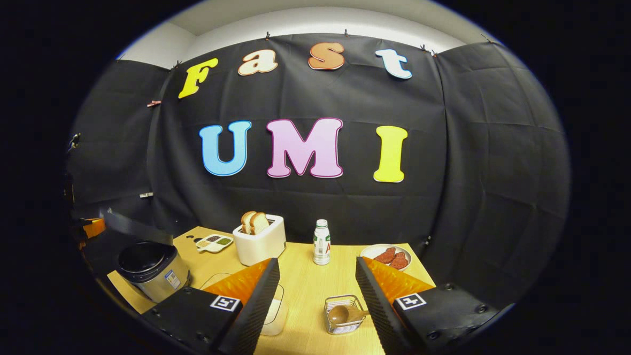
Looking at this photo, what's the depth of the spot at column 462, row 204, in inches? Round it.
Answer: Approximately 24 inches.
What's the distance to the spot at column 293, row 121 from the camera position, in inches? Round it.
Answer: Approximately 31 inches.
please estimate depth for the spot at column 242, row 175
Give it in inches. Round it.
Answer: Approximately 32 inches.
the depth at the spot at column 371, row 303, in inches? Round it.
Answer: Approximately 3 inches.
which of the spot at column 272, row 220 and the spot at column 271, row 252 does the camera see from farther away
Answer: The spot at column 272, row 220.
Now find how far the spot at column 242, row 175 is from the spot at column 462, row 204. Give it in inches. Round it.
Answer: Approximately 45 inches.
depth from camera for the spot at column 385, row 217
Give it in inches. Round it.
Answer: Approximately 31 inches.
